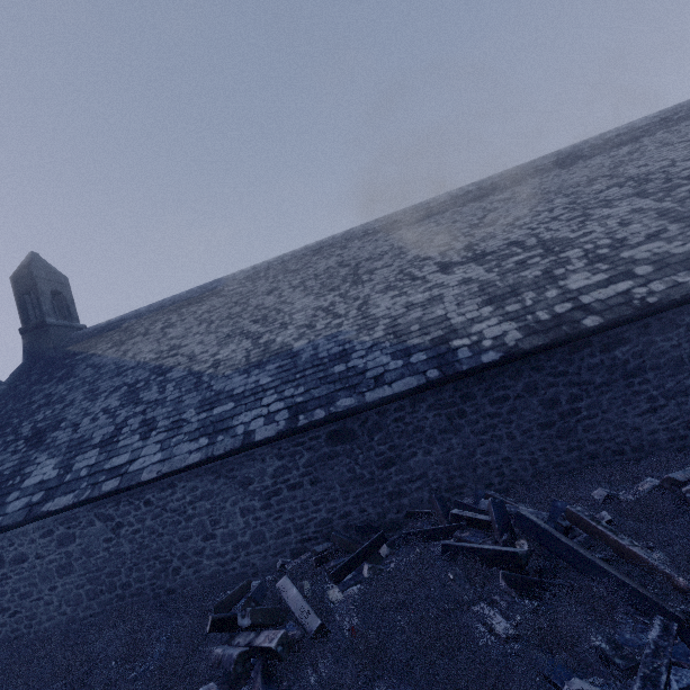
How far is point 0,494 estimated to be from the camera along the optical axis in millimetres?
8882

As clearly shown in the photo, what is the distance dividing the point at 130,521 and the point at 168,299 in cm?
951

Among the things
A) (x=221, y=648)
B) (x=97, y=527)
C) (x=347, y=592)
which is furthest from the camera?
(x=97, y=527)

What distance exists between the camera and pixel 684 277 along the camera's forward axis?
23.1ft

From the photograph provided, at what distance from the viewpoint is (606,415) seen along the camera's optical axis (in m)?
6.90

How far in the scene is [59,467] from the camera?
893cm

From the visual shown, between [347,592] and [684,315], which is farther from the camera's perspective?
[684,315]

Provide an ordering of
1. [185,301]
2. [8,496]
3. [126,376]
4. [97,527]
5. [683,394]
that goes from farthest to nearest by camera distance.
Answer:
1. [185,301]
2. [126,376]
3. [8,496]
4. [97,527]
5. [683,394]

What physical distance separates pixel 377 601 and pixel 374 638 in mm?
621

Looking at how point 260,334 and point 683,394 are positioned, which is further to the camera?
point 260,334

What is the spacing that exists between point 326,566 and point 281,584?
884mm

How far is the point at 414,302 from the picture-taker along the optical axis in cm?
928

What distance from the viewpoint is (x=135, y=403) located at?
9944mm

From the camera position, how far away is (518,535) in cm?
540

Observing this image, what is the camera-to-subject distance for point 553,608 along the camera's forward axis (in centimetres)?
386

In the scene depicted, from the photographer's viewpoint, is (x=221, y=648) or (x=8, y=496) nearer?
(x=221, y=648)

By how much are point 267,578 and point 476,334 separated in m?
6.64

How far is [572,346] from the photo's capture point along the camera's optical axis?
707cm

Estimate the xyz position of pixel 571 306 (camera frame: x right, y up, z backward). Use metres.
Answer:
(4.68, 0.79, -7.43)

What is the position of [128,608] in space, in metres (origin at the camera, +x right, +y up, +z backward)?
(-4.49, -5.47, -7.48)

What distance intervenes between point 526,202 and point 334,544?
38.0ft

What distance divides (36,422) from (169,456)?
616 cm

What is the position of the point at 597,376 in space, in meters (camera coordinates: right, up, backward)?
(4.89, -0.61, -6.97)
